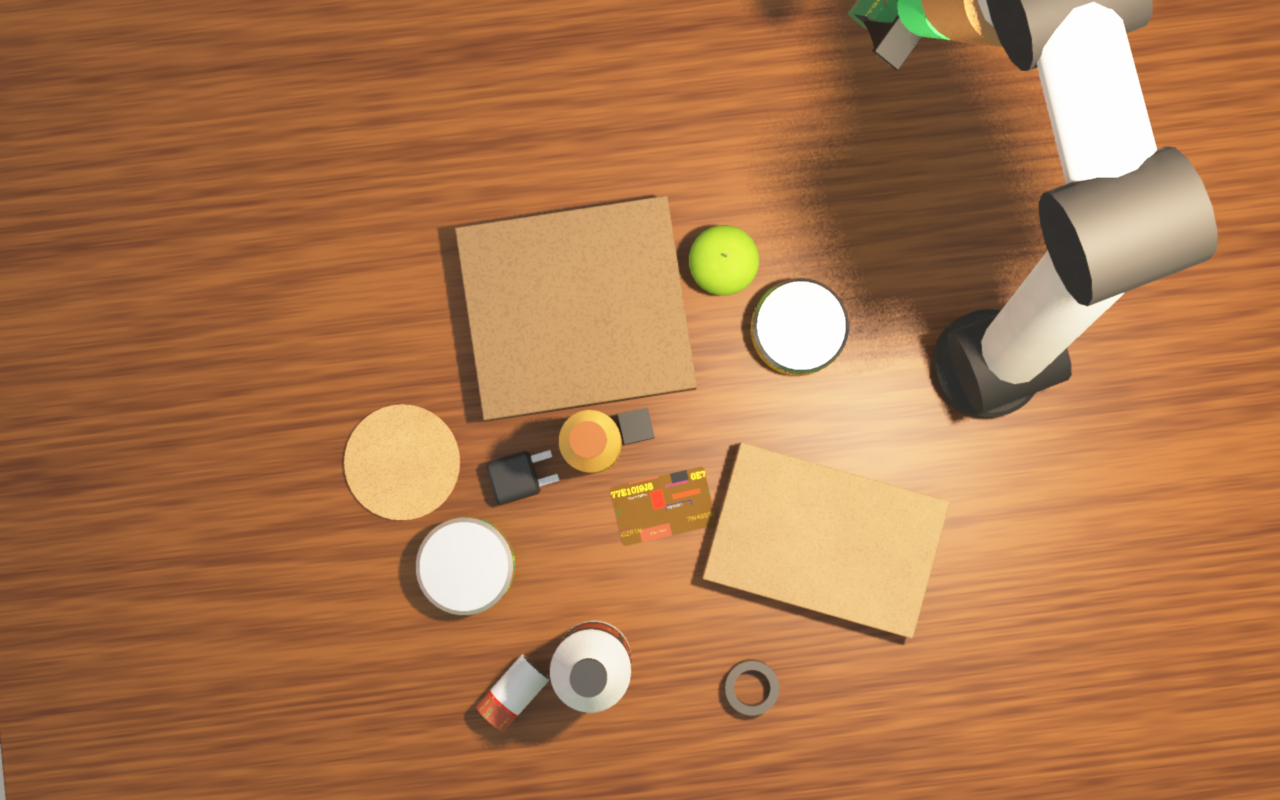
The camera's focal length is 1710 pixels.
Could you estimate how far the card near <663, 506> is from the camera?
Estimated at 5.0 ft.
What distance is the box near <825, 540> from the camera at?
About 4.9 ft.
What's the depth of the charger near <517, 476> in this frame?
Estimated at 4.9 ft.
